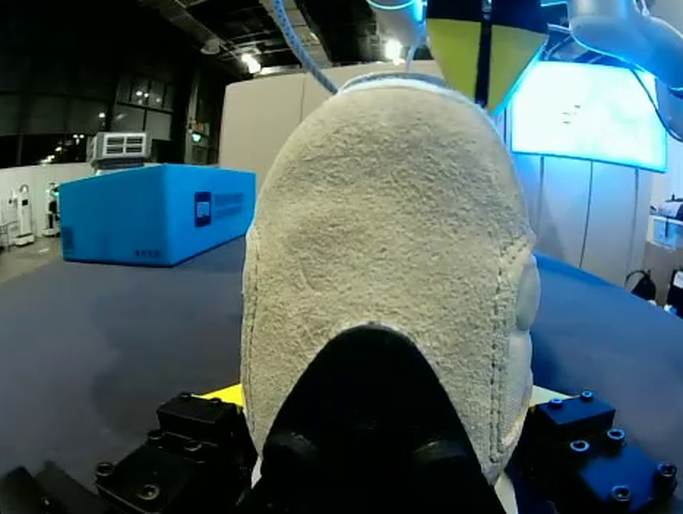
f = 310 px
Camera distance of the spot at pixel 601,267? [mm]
1869 mm

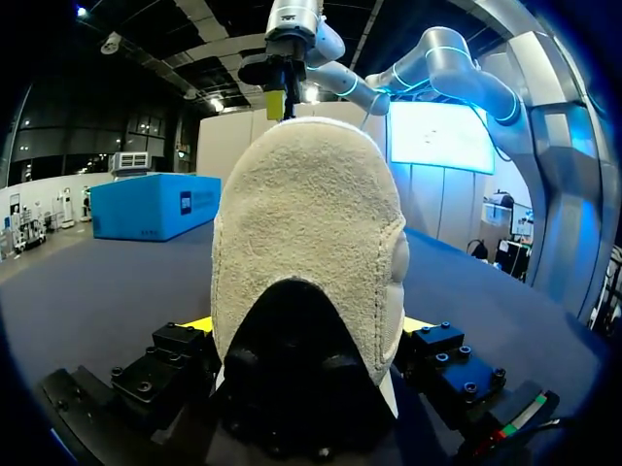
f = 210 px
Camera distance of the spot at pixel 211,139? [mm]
2268 mm

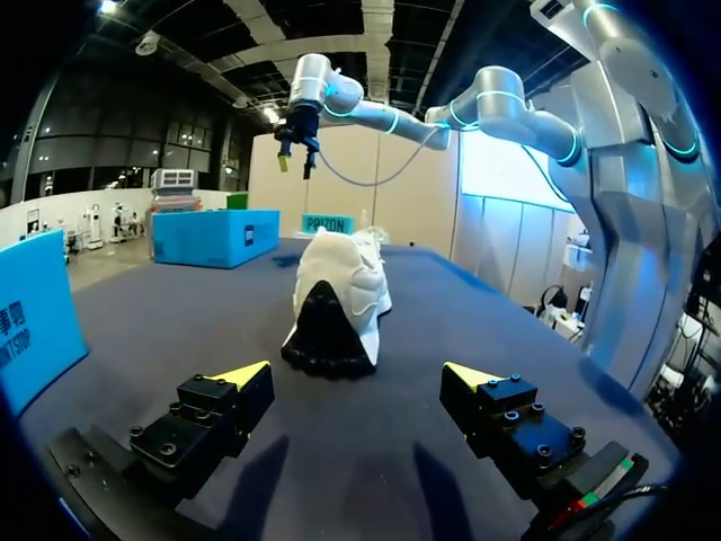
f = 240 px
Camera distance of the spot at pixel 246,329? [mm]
261 mm

